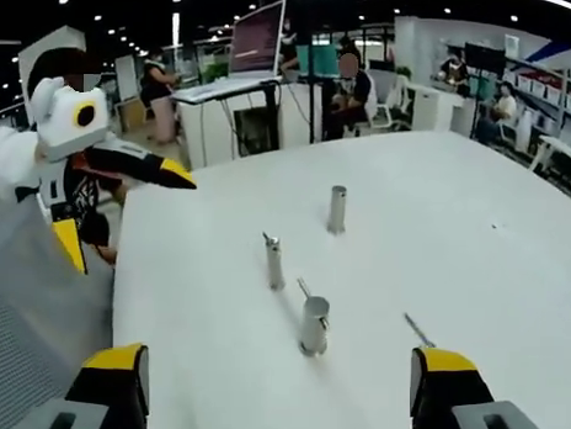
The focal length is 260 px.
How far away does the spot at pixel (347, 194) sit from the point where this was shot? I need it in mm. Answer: Somewhere near 454 mm.
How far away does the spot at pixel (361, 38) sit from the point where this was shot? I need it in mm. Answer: Somewhere near 4690 mm.
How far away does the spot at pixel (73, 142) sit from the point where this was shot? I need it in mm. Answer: Somewhere near 183 mm.
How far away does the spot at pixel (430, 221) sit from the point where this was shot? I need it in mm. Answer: Somewhere near 378 mm.
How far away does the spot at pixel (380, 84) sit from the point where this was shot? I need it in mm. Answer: Somewhere near 2370 mm.
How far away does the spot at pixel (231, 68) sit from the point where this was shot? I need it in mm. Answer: Somewhere near 870 mm.
